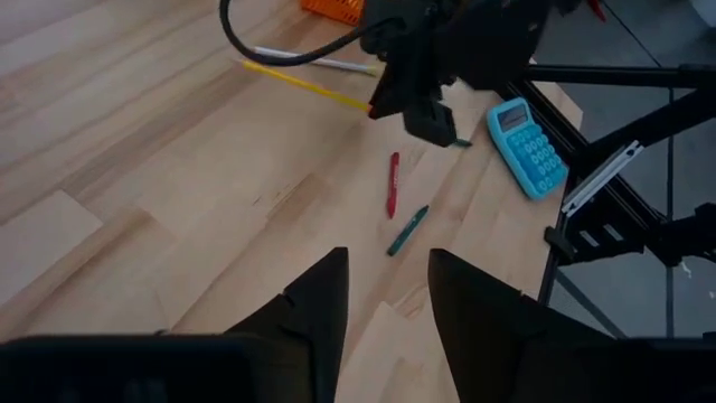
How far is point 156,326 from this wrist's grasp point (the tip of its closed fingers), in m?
0.245

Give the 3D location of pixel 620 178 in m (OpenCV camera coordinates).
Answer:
(0.487, -0.049, 0.671)

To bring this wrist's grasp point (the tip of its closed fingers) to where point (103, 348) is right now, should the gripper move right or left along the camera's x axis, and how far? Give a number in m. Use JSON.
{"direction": "left", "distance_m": 0.035}

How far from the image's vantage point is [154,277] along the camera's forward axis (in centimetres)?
28.5

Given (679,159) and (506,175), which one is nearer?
(506,175)

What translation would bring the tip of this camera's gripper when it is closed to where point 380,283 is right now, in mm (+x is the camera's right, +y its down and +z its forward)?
(12, 64, 271)

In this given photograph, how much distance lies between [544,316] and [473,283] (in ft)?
0.056

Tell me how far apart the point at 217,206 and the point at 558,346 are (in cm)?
32.0

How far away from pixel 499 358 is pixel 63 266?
1.017 ft

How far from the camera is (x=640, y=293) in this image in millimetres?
2285

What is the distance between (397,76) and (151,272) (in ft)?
0.910

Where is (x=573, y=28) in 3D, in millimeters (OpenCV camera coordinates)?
(1888, -1561, 3175)

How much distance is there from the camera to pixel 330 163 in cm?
40.4

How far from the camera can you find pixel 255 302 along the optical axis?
31.5 centimetres

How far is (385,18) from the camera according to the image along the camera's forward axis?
303mm

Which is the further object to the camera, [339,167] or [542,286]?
[542,286]

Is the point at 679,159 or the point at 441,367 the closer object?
the point at 441,367

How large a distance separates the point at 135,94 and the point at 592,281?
7.935ft

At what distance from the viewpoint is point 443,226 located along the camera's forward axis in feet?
1.479

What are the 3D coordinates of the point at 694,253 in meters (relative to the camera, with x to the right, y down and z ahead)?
(0.593, 0.087, 0.636)

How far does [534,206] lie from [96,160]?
552 millimetres

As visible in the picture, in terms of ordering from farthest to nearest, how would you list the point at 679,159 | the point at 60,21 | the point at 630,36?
the point at 630,36 → the point at 679,159 → the point at 60,21

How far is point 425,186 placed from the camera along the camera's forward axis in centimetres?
46.2

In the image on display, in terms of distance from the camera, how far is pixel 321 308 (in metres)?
0.069

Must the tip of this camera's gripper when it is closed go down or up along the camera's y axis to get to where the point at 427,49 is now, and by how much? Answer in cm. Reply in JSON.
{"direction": "up", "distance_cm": 15.7}

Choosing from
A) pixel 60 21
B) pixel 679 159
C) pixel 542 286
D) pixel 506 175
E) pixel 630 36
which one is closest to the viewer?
pixel 60 21

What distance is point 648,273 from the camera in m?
2.418
